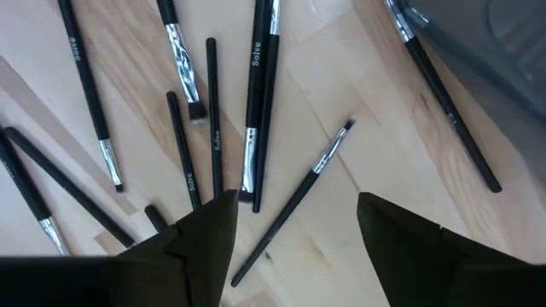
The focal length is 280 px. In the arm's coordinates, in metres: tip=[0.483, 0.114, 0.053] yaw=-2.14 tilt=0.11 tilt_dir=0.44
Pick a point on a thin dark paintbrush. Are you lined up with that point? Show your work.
Thin dark paintbrush: at (305, 184)
Going straight down, the gripper lands at: (299, 156)
Offset right in the picture ≈ 0.005 m
Offset up in the picture ≈ -0.018 m
Picture right, in the arm's axes = (cos(yaw), sin(yaw)) = (cos(-2.14), sin(-2.14)) = (-0.539, -0.842)
Picture up, in the arm's axes = (-sin(yaw), cos(yaw)) = (0.842, -0.539)
Move = offset right * picture right + offset up * picture up = 0.005 * (-0.539, -0.842) + (-0.018) * (0.842, -0.539) = (-0.018, 0.005) m
Goal = tip + move = (0.483, 0.114) + (-0.018, 0.005) = (0.465, 0.119) m
Length of the move = sqrt((-0.018)^2 + 0.005^2) = 0.019 m
Lined up (within 0.02 m)? 0.019 < 0.02, so yes
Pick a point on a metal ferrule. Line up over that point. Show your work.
Metal ferrule: at (184, 67)
Going straight down, the gripper lands at: (299, 156)
Offset right in the picture ≈ -0.064 m
Offset up in the picture ≈ 0.050 m
Picture right, in the arm's axes = (cos(yaw), sin(yaw)) = (cos(-2.14), sin(-2.14)) = (-0.539, -0.842)
Picture up, in the arm's axes = (-sin(yaw), cos(yaw)) = (0.842, -0.539)
Move = offset right * picture right + offset up * picture up = -0.064 * (-0.539, -0.842) + 0.050 * (0.842, -0.539) = (0.077, 0.027) m
Goal = tip + move = (0.483, 0.114) + (0.077, 0.027) = (0.560, 0.141) m
Length of the move = sqrt(0.077^2 + 0.027^2) = 0.082 m
Lined up before moving (within 0.02 m)? 0.082 >= 0.02, so no
